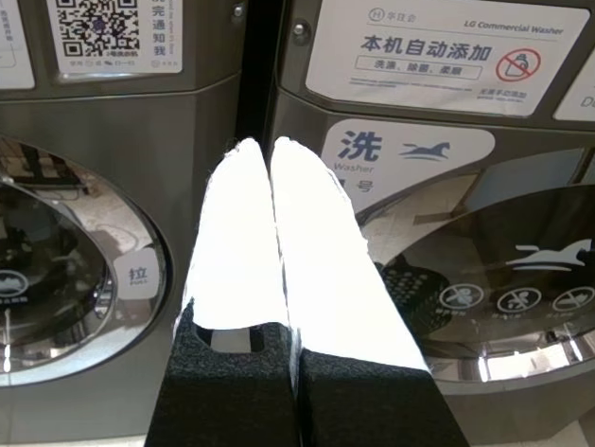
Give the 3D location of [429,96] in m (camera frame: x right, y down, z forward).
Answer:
(0.107, -0.106, 0.520)

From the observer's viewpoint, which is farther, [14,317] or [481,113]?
[14,317]

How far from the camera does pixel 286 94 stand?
537 millimetres

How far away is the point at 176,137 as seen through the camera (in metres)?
0.561

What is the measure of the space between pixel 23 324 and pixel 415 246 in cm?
51.1

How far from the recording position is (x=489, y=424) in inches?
47.05

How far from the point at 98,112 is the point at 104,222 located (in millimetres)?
168

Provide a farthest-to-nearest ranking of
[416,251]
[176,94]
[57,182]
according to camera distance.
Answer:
[416,251], [57,182], [176,94]

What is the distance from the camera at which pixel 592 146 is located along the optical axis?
0.585 m

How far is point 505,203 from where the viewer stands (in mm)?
669

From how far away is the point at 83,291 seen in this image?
29.59 inches

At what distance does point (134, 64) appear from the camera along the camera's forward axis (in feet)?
1.584

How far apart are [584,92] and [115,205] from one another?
446 millimetres

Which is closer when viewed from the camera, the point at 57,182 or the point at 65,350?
the point at 57,182

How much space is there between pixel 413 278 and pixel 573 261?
0.197 m

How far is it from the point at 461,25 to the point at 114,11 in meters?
0.260

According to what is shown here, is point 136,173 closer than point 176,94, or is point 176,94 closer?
point 176,94

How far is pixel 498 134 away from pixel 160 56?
0.302m

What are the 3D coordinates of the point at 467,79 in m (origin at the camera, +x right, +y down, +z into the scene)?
(0.134, -0.117, 0.508)

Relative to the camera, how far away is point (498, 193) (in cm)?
63.9

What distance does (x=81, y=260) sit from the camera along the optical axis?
0.707m

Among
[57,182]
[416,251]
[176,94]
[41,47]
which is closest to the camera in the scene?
[41,47]

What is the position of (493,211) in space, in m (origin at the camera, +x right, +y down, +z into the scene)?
(0.202, -0.014, 0.678)
